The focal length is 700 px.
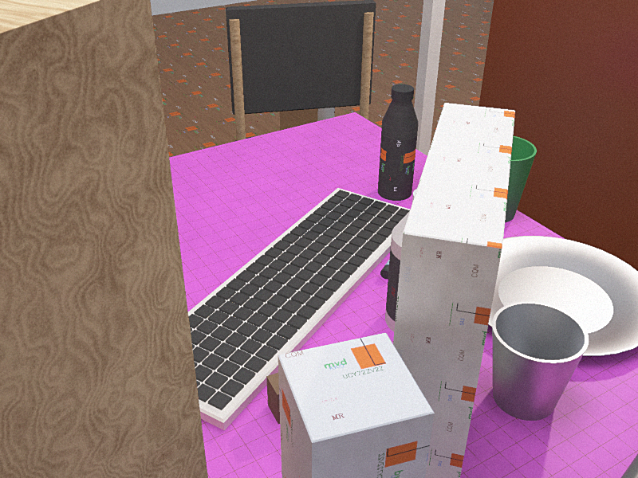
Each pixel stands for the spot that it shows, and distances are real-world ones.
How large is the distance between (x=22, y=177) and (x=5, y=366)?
0.236ft

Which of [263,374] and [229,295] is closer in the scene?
[263,374]

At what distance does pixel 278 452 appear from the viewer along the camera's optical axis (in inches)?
24.33

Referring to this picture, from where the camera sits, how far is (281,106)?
2065mm

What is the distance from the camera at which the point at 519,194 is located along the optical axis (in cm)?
92.5

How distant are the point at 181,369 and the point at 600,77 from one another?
1.027m

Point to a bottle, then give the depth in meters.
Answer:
(398,146), 0.947 meters

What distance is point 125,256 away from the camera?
12.08 inches

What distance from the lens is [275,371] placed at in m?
0.694

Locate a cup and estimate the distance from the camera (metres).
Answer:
(539, 338), 0.675 metres

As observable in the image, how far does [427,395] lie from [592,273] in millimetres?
450

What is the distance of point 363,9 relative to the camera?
6.426 ft

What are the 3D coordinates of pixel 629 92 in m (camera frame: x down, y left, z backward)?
(-0.238, -0.506, -1.134)

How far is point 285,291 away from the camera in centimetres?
78.6

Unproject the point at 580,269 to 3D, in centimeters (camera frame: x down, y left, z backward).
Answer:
(3.7, -31.8, -84.5)

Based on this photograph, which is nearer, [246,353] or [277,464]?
[277,464]

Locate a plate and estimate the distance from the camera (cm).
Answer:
(573, 287), 81.8 cm

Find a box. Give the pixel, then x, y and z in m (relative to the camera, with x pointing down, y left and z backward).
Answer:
(453,270), at (0.019, -0.080, -0.412)

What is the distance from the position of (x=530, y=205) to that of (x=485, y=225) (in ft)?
3.401

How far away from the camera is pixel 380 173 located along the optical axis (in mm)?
989

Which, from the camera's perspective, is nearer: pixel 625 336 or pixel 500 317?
pixel 500 317
